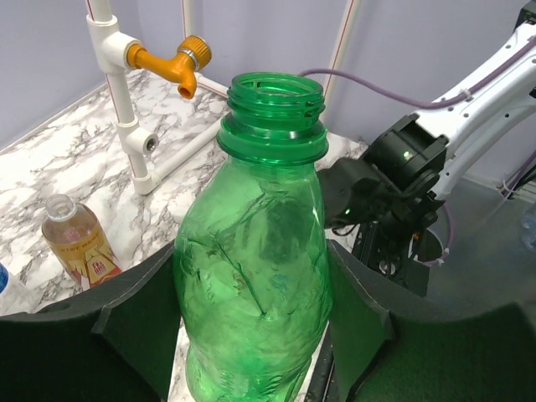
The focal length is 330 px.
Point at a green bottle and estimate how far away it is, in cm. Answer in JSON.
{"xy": [256, 277], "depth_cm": 10.8}
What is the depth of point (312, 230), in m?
0.11
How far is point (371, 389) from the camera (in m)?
0.08
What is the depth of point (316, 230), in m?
0.12
